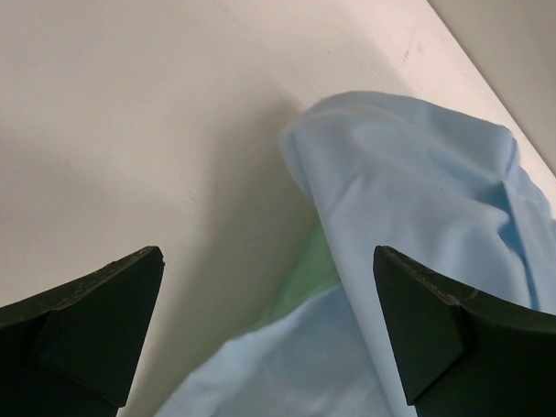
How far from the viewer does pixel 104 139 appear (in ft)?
0.885

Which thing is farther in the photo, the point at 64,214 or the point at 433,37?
the point at 433,37

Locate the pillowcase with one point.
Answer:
(423, 192)

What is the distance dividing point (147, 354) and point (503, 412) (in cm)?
28.4

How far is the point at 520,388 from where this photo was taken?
6.1 cm

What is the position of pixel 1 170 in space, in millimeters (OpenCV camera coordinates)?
(-191, -27, 246)

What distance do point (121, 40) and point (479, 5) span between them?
1.143ft

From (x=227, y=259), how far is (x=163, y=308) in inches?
2.62

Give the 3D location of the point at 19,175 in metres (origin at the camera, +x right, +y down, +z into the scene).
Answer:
(-0.181, -0.023, 0.250)

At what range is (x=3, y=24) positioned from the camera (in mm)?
241

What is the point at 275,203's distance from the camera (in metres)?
0.331

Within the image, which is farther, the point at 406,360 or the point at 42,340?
the point at 406,360

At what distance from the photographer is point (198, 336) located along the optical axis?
31.0 cm

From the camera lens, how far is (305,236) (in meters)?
0.347

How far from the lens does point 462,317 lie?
3.10 inches

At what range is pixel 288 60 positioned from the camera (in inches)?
12.89

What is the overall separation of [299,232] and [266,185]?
0.186 feet

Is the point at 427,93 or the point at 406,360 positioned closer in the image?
the point at 406,360
